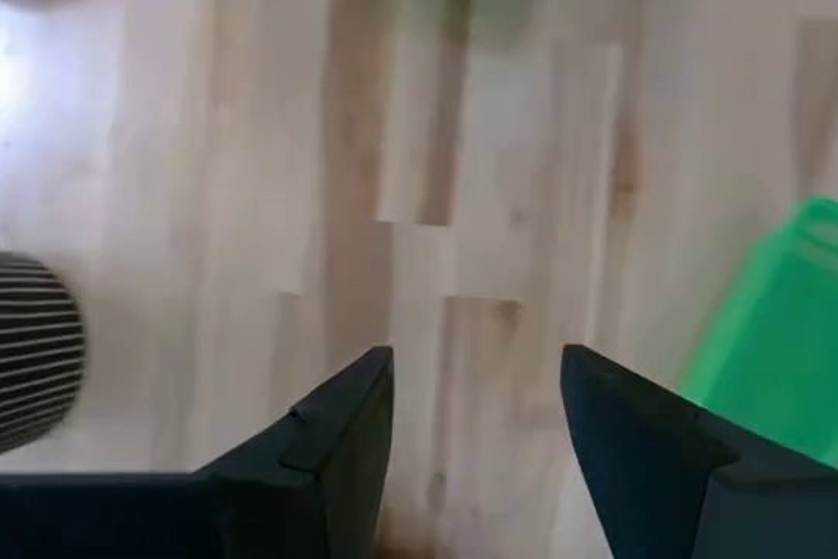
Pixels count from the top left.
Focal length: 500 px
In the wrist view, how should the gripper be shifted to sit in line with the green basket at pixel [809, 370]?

Right by 20.0 centimeters, then down by 8.7 centimeters

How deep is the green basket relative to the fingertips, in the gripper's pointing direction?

About 15.3 centimeters

